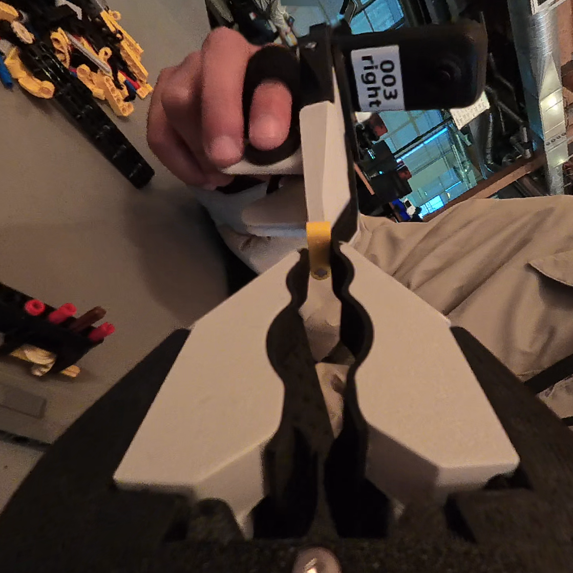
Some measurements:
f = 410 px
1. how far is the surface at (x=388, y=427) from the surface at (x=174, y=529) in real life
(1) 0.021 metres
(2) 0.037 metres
(2) 0.037 metres
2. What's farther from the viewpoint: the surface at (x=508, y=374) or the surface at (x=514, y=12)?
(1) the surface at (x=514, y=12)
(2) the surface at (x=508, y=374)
(1) the surface at (x=514, y=12)
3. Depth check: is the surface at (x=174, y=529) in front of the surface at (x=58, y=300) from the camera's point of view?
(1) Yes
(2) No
(1) Yes
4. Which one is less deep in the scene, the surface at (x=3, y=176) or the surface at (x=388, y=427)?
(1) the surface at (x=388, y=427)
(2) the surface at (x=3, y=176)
(1) the surface at (x=388, y=427)
